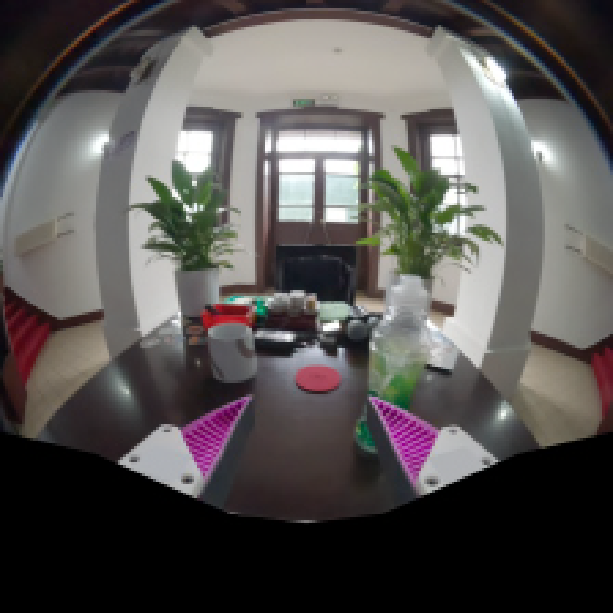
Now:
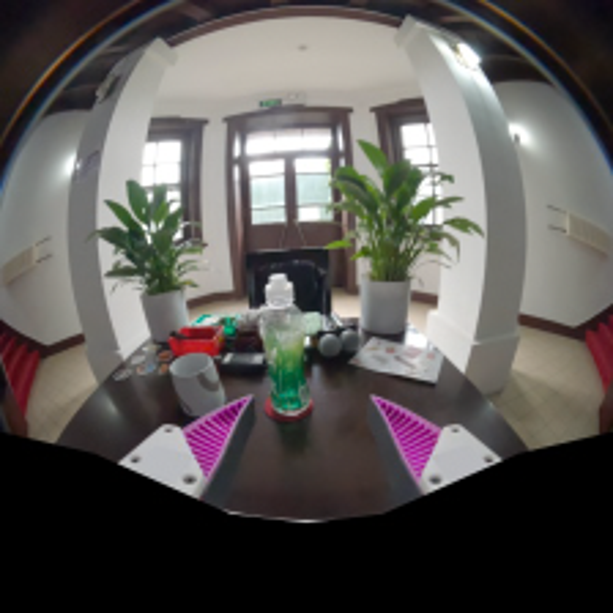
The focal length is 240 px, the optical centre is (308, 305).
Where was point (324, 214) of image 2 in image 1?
[350, 217]
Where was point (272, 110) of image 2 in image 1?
[305, 110]
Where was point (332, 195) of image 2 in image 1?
[359, 198]
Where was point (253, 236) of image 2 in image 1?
[279, 232]
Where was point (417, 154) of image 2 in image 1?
[444, 164]
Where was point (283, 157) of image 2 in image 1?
[313, 157]
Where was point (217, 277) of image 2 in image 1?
[240, 268]
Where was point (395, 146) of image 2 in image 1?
[423, 154]
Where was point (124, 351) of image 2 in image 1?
[144, 329]
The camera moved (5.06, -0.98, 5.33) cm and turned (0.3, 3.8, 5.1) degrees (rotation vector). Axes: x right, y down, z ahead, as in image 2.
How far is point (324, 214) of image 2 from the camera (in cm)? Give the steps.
In image 1: (350, 217)
Lens distortion: small
Corrected for the turn = (350, 217) rotated by (-0.3, -3.8, -5.1) degrees = (326, 216)
Disparity in x = 326 - 324 = 2 px, too small to triangulate
Depth by eye ≈ 339.8 cm
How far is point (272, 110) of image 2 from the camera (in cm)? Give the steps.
In image 1: (305, 110)
Lens distortion: too large to triangulate
Depth by eye ≈ 248.7 cm
